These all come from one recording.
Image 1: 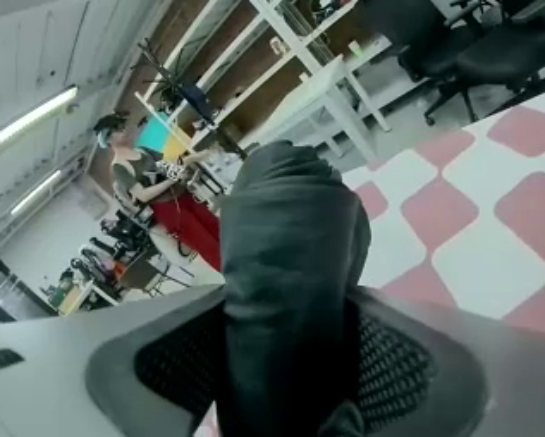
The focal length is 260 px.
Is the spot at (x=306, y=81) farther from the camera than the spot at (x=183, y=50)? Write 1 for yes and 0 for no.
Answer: 0
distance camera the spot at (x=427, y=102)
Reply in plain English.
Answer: It's about 6.0 feet away.
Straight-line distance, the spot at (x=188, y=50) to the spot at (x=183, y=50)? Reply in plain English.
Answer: I'd say 0.8 feet.
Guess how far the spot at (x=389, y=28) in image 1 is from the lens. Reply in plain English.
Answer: It's 4.5 feet away.
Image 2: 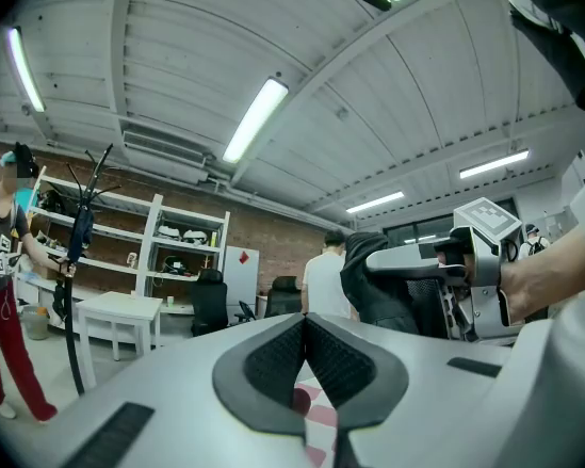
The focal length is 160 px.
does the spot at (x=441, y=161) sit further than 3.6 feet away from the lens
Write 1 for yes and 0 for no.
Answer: 1
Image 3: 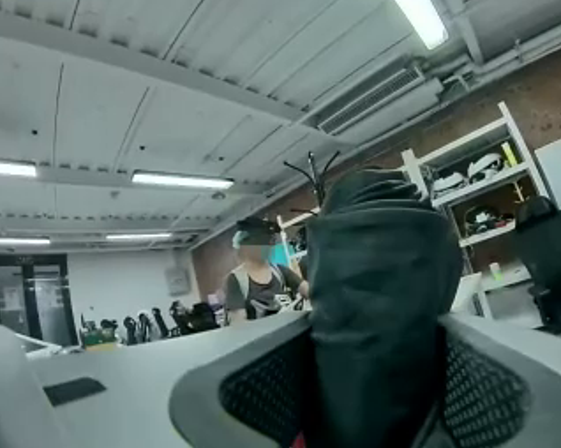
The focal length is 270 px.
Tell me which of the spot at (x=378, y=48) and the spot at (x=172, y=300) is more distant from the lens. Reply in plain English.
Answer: The spot at (x=172, y=300), by depth.
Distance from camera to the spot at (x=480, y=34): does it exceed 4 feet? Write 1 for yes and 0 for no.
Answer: 1
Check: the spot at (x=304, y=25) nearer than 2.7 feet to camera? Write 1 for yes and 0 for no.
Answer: 0
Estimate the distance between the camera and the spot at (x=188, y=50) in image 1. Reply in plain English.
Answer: The spot at (x=188, y=50) in image 1 sits about 8.5 feet away.
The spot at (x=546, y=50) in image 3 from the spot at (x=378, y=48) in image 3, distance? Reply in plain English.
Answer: Best guess: 5.9 feet.
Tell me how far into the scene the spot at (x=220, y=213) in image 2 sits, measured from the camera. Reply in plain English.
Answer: 9.7 feet or so.
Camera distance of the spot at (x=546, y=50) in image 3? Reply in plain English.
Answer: Looks like 4.5 feet.
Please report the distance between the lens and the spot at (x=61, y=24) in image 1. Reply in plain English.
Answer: Roughly 6.0 feet from the viewpoint.
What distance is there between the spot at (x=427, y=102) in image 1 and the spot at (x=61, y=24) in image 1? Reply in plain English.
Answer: It's about 12.2 feet.
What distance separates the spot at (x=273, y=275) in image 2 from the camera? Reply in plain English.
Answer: Maybe 11.3 feet.
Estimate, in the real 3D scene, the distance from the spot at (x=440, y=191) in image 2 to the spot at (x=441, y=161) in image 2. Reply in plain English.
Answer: Approximately 5.1 feet.
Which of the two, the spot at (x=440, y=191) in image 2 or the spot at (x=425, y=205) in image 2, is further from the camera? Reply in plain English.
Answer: The spot at (x=425, y=205) in image 2 is further away.
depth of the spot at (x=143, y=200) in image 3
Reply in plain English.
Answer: Depth: 15.7 feet.
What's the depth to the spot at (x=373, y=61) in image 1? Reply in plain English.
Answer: It's roughly 7.7 feet from the lens.
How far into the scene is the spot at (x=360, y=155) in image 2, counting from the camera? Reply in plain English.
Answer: The depth is 7.3 feet.
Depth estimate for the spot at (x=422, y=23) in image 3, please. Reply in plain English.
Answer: I'd estimate 4.3 feet.
